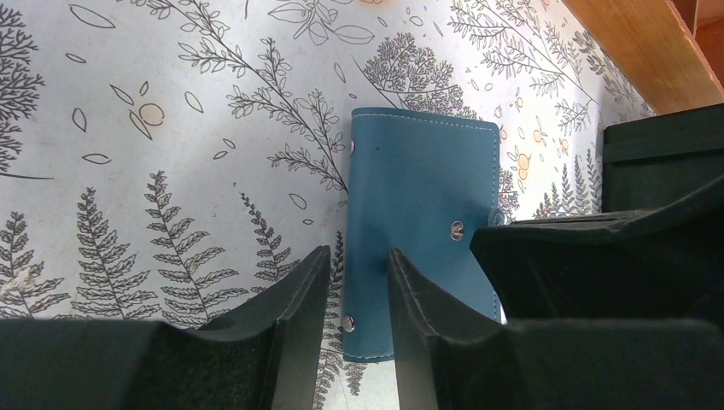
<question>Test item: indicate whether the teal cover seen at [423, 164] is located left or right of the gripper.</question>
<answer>right</answer>
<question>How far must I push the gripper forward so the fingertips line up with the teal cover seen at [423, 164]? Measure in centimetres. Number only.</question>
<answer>3.5</answer>
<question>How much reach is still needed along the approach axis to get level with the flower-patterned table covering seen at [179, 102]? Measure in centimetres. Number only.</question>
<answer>2.6</answer>
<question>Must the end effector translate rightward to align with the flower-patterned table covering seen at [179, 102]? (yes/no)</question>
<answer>No</answer>
